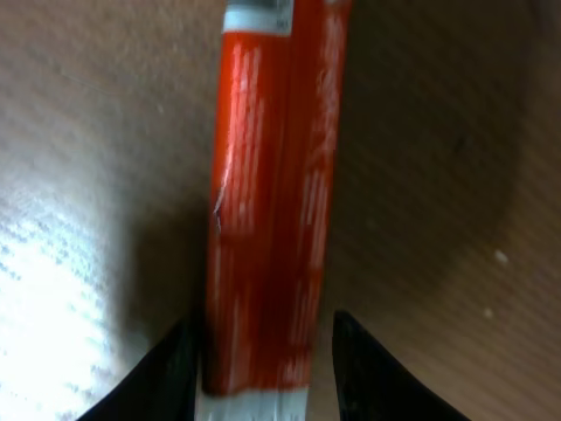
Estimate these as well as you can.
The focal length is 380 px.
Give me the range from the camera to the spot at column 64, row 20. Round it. 8 cm
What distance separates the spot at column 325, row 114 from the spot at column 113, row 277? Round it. 6 cm
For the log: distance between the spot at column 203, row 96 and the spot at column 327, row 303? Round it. 6 cm
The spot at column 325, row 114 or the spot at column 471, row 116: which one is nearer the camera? The spot at column 325, row 114
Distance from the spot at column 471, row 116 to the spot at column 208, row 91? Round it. 7 cm
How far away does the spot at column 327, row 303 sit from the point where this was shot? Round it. 11 cm
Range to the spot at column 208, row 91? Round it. 9 cm
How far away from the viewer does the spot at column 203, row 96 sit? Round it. 9 cm
